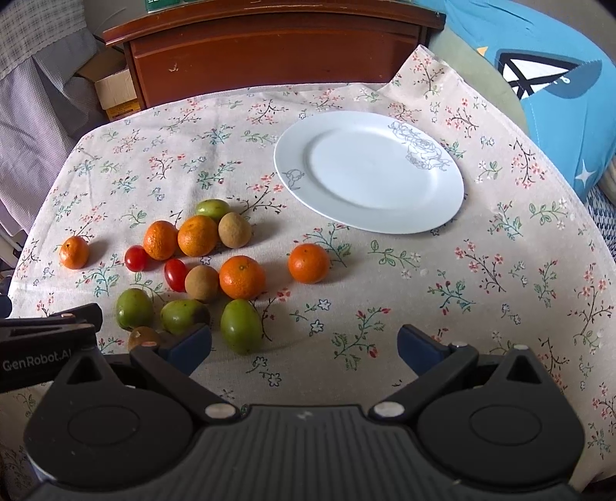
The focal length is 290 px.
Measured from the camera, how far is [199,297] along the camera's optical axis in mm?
193

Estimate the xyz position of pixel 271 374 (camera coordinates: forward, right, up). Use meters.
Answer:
(0.178, -0.021, -0.076)

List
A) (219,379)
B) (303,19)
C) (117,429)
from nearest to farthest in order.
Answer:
(117,429), (219,379), (303,19)

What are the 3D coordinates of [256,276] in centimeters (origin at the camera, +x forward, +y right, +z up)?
(19.6, -3.3, -1.2)

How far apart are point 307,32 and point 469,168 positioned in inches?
11.31

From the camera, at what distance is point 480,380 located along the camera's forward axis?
0.239ft

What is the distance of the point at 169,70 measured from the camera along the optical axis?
0.323m

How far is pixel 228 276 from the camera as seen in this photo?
0.194 m

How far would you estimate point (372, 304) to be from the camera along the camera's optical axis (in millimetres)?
209

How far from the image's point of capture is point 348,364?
183mm

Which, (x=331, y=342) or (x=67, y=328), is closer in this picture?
(x=67, y=328)

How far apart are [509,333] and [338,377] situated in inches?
5.92

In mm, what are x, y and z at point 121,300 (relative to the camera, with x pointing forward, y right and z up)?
(179, -134, -30)

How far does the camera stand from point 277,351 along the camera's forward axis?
187 mm

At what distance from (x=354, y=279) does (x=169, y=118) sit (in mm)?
360

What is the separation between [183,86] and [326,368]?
0.427 m

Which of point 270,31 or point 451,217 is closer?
point 451,217

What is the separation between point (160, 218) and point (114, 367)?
0.215 m

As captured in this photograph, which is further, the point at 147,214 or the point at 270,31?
the point at 270,31

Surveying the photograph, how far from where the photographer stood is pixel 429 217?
0.250 metres

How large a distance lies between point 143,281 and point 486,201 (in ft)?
1.176

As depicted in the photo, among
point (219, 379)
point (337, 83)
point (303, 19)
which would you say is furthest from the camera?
point (337, 83)

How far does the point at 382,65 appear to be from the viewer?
0.366 metres
